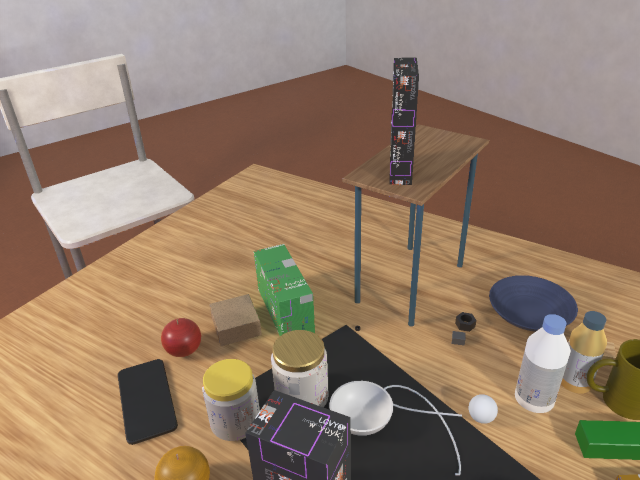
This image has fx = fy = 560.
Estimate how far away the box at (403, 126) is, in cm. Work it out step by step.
Actual size ≈ 19.7 cm
Opposite edges: (401, 184), (406, 58)
Size in pixels = √((406 − 401)² + (184 − 58)²) = 126 px
Depth = focal length × actual size / size in pixels = 560 × 19.7 / 126 = 87.6 cm
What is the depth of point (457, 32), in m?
3.551
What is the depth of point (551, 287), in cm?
108.3
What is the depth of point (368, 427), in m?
0.850
